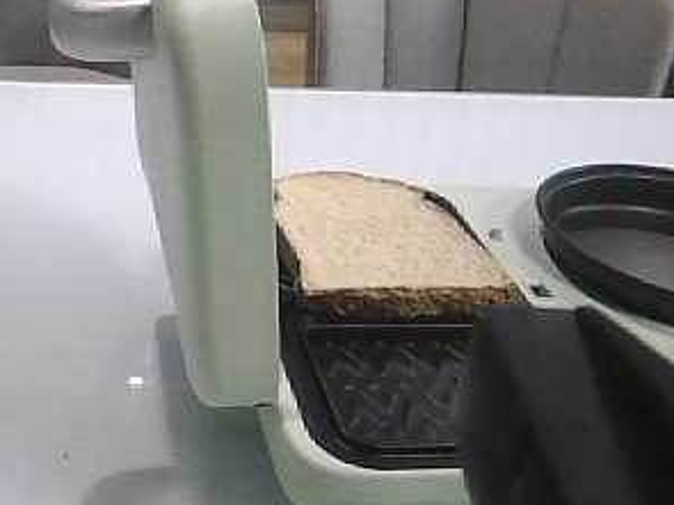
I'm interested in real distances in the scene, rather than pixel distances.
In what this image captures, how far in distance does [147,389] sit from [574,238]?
25.9 centimetres

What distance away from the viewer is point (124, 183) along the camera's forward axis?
76.5 centimetres

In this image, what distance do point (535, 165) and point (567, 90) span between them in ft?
2.05

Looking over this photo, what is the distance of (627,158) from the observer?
936mm

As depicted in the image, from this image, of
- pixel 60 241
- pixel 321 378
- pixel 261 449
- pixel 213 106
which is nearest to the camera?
pixel 213 106

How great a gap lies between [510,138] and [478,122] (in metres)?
0.04

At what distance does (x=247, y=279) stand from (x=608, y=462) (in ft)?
0.98

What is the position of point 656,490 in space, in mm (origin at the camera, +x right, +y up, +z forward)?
(24, -18, 92)

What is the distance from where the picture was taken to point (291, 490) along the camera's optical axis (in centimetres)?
46.1

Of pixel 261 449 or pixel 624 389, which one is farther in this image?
pixel 261 449

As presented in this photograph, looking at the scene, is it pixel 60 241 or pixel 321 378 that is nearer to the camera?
pixel 321 378

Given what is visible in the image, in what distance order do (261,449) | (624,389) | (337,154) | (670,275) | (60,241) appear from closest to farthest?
(624,389), (261,449), (670,275), (60,241), (337,154)

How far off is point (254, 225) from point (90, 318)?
263mm

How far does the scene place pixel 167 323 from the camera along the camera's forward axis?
0.62 m

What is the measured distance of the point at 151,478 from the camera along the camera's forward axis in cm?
51.1

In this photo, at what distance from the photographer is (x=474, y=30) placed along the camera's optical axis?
4.879ft

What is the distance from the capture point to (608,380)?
10.3 centimetres

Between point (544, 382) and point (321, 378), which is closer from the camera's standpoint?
point (544, 382)

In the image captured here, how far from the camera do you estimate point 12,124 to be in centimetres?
82.4

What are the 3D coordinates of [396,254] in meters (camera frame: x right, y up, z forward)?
(0.030, -0.001, 0.575)

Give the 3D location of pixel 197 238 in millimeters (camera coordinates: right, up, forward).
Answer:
(-47, 4, 381)

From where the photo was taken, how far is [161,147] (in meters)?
0.41

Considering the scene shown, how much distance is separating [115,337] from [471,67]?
98.9cm
